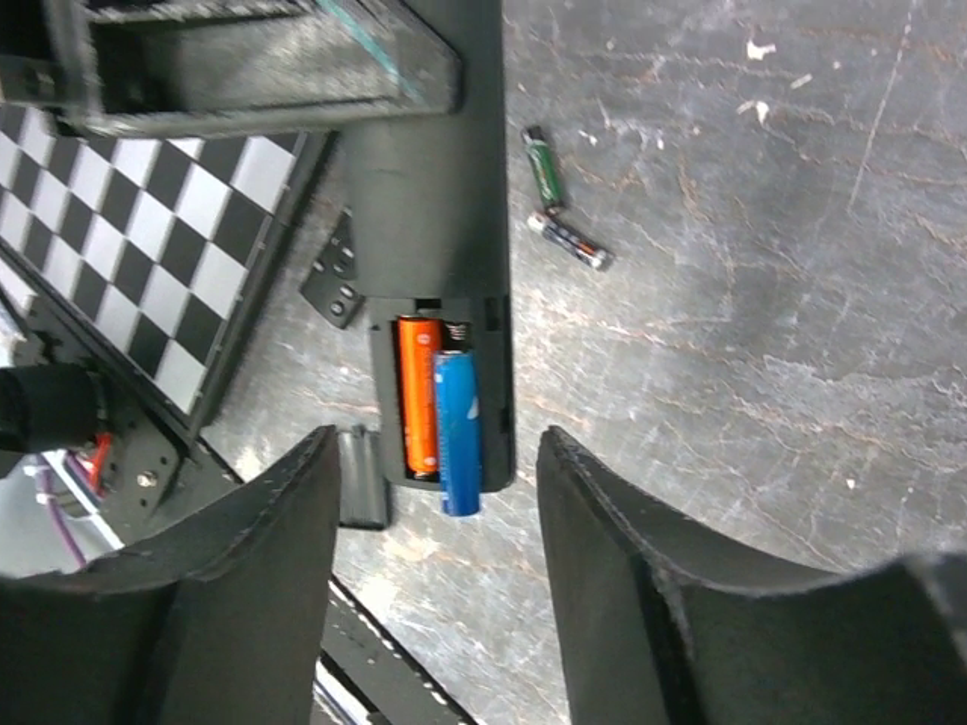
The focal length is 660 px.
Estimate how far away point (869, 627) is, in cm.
3.8
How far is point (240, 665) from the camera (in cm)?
7.4
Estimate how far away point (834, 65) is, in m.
0.26
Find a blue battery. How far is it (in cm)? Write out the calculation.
Position in the image: (455, 363)
Opposite edges: (454, 353), (463, 516)
Size in the image = √((463 − 454)² + (516 − 353)²) = 163 px
Actual size ≈ 4.2 cm
Distance from the camera = focal length × actual size ÷ size in the image = 660 × 4.2 ÷ 163 = 17.0 cm
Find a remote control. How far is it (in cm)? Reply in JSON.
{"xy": [330, 293], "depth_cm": 36.9}
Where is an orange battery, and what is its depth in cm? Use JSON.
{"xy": [419, 331], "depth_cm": 16.2}
